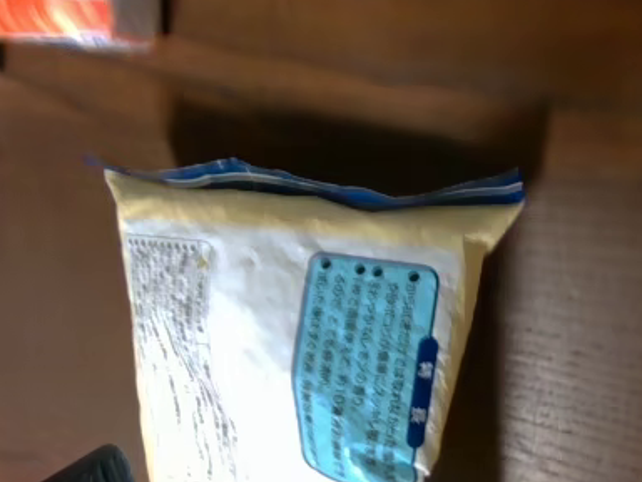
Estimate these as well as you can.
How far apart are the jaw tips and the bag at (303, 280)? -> about 6.1 cm
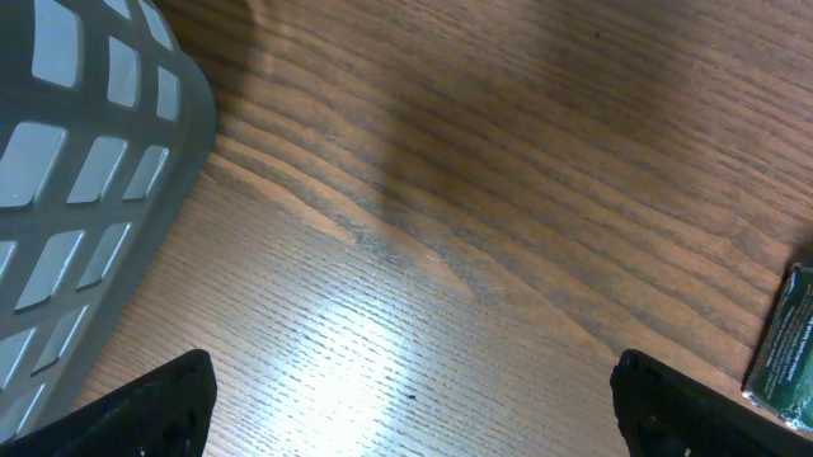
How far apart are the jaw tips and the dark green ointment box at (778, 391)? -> about 17.6 cm
